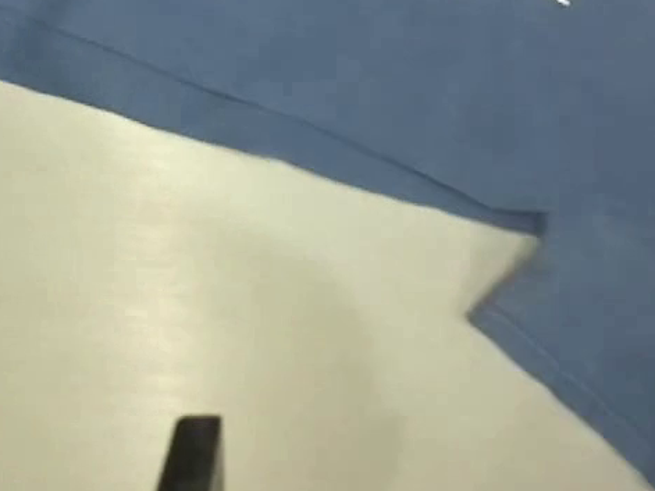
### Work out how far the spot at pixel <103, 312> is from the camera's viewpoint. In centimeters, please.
Estimated at 52.1 centimeters.

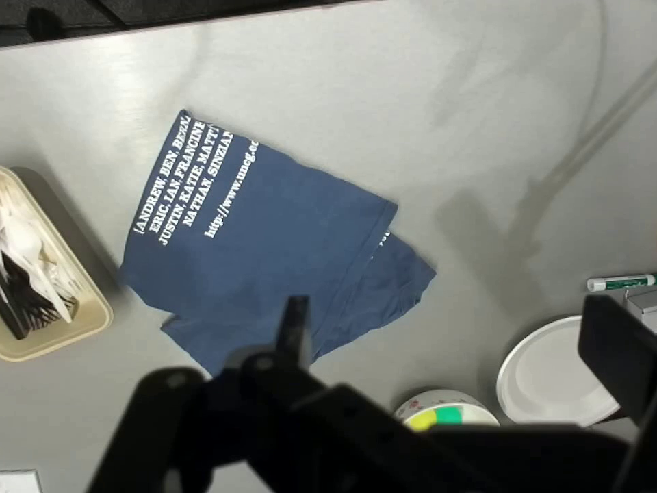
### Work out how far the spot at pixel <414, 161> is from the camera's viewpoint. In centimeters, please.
Estimated at 60.5 centimeters.

